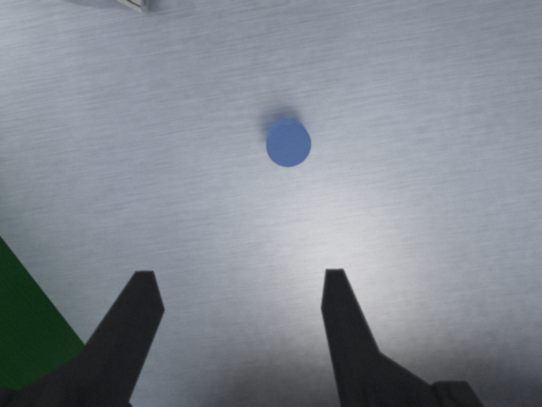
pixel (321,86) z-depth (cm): 27.3
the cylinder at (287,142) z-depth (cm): 27.3
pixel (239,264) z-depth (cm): 38.1
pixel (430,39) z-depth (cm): 25.6
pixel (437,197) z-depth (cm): 33.8
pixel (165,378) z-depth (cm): 50.7
